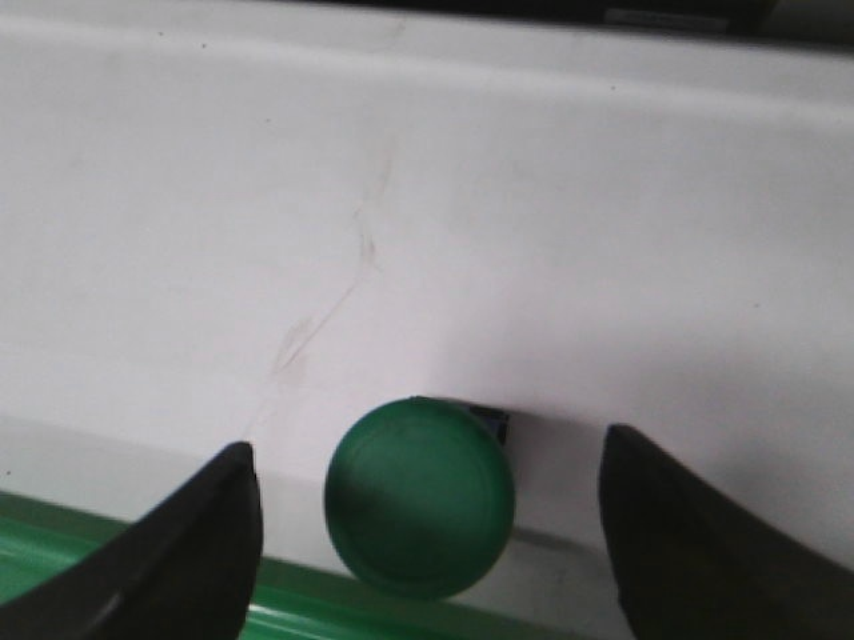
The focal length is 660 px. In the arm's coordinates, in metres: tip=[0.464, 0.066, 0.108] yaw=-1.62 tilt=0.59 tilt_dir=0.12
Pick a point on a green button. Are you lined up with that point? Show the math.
Green button: at (419, 479)
Spot straight below the gripper: (447, 481)
Gap right in the picture ≈ -0.005 m
Gap up in the picture ≈ 0.001 m
Picture right, in the arm's axes = (cos(yaw), sin(yaw)) = (cos(-1.62), sin(-1.62)) = (-0.049, -0.999)
Picture up, in the arm's axes = (-sin(yaw), cos(yaw)) = (0.999, -0.049)
Move = gap right × picture right + gap up × picture up = -0.005 × (-0.049, -0.999) + 0.001 × (0.999, -0.049) = (0.001, 0.005) m
New position = tip + move = (0.464, 0.066) + (0.001, 0.005) = (0.465, 0.071) m
Distance to move = √(0.001² + 0.005²) = 0.005 m
Lined up (within 0.02 m)? 0.005 < 0.02, so yes
